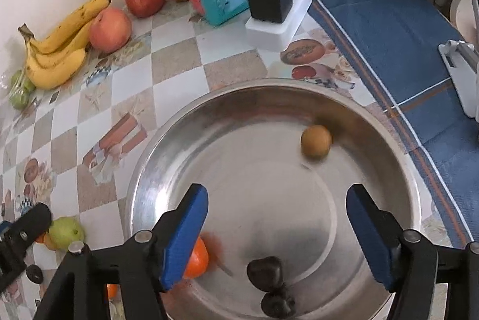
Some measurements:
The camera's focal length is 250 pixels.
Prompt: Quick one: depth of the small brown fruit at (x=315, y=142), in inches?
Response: The depth is 7.9 in.

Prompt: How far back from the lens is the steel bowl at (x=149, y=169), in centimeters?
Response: Estimated at 19.3 cm.

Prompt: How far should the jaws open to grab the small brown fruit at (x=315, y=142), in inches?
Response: I'd put it at 1.1 in.

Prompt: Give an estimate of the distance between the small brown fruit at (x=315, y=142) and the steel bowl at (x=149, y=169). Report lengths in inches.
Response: The distance is about 5.8 in.

